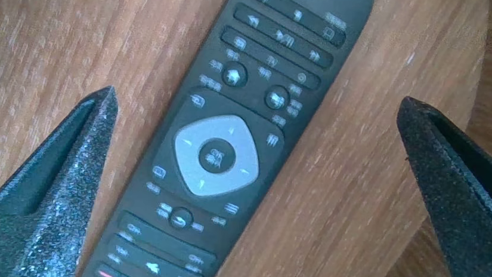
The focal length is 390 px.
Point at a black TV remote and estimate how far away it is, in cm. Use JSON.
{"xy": [292, 17], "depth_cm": 14.6}
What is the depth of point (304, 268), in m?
0.187
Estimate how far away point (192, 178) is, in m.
0.158
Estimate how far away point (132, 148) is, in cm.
17.2
